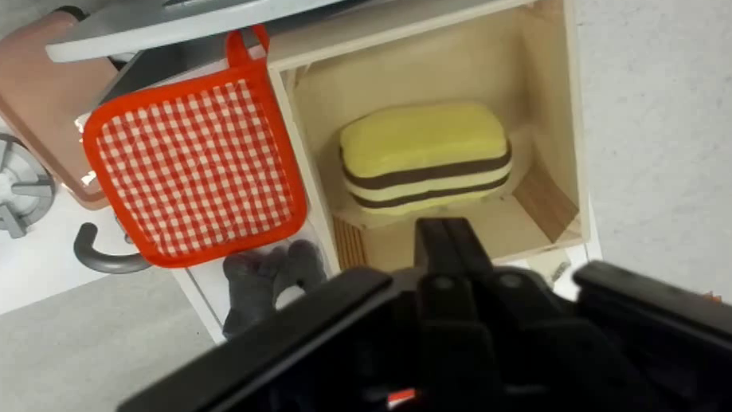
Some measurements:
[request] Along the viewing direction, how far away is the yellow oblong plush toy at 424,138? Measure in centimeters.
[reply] 29.5 centimeters
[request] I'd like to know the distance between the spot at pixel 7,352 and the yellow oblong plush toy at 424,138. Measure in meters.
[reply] 1.449 meters
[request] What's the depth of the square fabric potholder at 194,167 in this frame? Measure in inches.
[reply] 12.7 inches
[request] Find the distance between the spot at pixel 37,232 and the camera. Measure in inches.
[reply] 29.1 inches
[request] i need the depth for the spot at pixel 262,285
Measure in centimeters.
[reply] 33.9 centimeters
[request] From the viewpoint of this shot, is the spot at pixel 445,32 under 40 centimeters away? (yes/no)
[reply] yes
